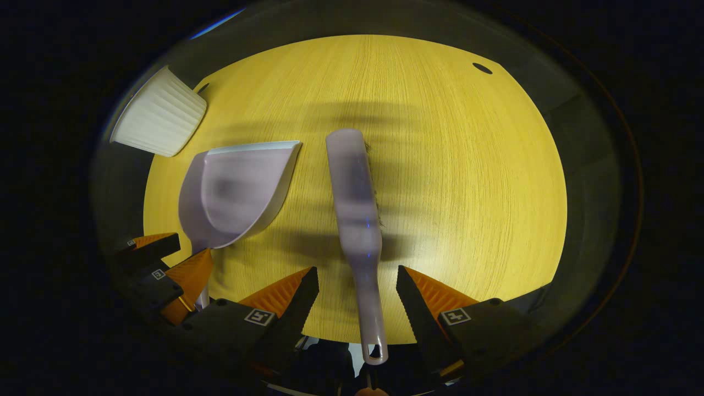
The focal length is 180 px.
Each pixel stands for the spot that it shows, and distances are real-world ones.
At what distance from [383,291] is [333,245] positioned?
0.263ft

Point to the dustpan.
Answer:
(241, 187)

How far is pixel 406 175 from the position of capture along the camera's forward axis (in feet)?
0.58

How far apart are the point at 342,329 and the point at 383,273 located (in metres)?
0.11

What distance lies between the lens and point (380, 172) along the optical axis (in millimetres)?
181

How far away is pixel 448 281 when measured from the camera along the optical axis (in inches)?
6.22

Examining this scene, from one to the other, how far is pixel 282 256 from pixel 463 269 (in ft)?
0.68

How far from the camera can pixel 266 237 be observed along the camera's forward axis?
0.18 metres

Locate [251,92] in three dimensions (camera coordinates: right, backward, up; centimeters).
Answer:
(-18.4, -21.5, 22.4)

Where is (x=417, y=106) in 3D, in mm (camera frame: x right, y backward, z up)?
(82, -186, 140)

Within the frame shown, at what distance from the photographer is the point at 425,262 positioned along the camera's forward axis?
0.17m

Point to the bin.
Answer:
(159, 118)

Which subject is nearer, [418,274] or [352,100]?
[418,274]

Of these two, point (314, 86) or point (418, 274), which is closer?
point (418, 274)

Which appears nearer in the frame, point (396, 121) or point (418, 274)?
point (418, 274)

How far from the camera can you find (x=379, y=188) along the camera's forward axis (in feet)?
0.59

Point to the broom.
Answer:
(352, 187)

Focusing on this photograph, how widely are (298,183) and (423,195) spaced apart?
13.5 centimetres

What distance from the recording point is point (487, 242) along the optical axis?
6.19 inches

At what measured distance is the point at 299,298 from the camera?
0.09 m
